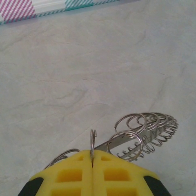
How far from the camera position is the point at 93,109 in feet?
1.130

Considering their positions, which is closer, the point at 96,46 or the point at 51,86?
the point at 51,86

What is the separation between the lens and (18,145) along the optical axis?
30.2 centimetres

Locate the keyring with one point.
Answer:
(142, 138)

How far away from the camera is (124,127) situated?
33.5cm

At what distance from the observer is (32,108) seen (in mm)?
333

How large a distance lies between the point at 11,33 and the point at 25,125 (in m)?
0.253

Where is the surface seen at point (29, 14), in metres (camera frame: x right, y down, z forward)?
(-0.193, -0.236, 0.442)

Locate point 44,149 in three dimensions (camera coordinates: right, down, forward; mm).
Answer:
(-103, 100, 303)

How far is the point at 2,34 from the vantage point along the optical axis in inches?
15.80

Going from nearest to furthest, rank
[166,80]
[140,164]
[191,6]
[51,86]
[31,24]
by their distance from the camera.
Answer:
[140,164], [51,86], [166,80], [31,24], [191,6]

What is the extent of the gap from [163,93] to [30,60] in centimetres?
32.3

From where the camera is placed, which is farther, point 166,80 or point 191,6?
point 191,6

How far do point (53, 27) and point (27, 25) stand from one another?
7.1cm

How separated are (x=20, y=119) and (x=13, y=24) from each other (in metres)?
0.276

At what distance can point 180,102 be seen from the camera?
0.371 m

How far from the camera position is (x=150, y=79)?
1.271 feet

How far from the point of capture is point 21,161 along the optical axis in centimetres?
29.1
